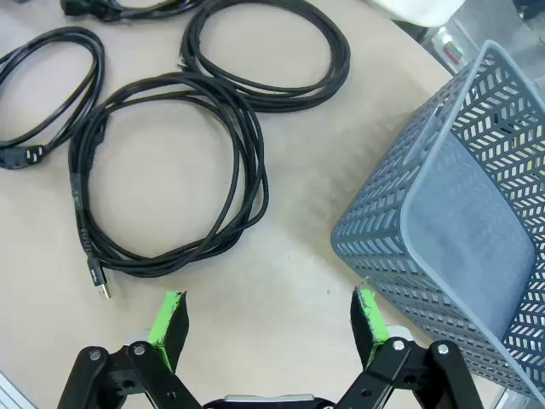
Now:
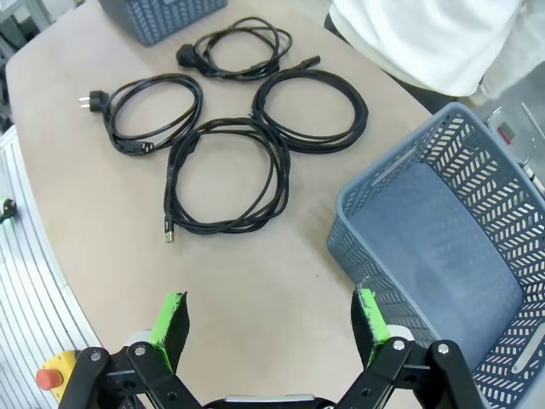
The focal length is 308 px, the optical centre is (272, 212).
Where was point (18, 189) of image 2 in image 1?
out of view
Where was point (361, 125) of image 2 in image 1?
[345, 67]
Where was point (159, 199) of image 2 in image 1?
[72, 232]
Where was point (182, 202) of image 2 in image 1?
[107, 229]
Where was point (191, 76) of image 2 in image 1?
[84, 26]
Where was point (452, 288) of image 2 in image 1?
[476, 263]
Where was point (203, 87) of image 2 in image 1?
[103, 38]
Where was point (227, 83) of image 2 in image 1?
[138, 24]
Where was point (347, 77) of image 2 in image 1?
[308, 0]
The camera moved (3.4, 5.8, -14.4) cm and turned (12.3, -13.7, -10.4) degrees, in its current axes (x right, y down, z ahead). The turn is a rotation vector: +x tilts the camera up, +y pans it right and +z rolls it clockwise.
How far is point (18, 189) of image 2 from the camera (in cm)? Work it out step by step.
Match in image 1: out of view, so can't triangulate
Depth ≈ 55.5 cm
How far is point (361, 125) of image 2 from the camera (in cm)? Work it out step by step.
Match in image 1: (345, 67)
Lens distortion: too large to triangulate
Depth ≈ 42.5 cm
